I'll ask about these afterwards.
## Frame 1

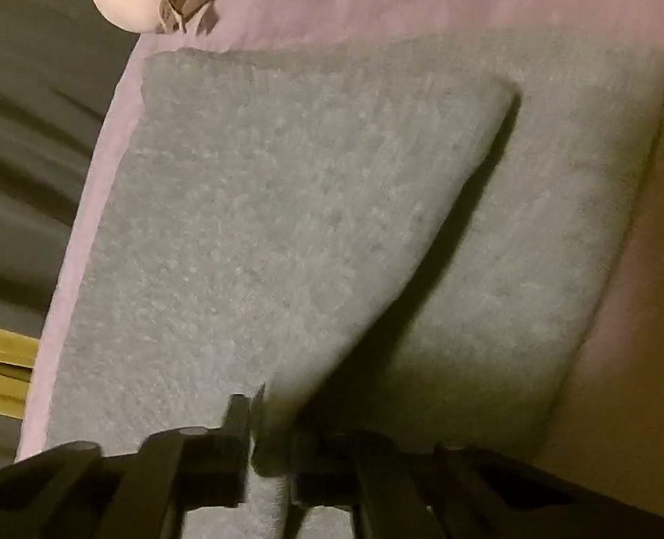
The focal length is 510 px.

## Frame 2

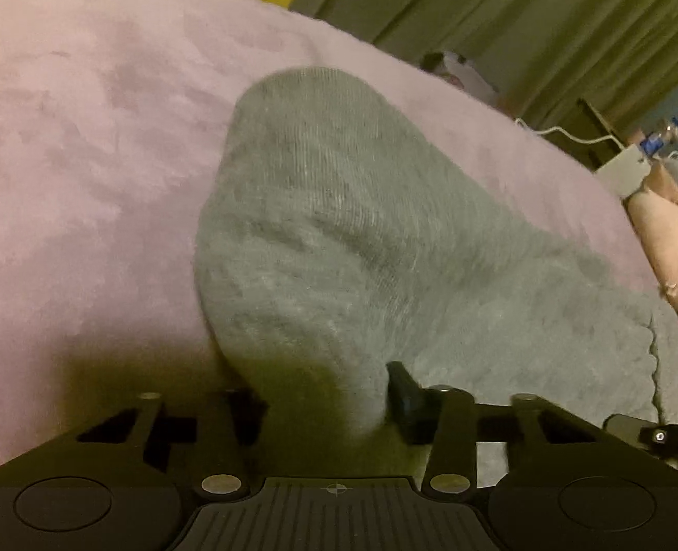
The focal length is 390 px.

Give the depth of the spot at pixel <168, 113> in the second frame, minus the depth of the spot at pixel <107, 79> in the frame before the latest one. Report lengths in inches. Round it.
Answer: -38
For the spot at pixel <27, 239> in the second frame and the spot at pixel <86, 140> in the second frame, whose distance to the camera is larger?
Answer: spot at pixel <86, 140> in the second frame
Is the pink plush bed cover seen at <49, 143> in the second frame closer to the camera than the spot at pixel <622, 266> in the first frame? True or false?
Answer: false
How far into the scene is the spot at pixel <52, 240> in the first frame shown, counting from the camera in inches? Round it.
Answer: 44
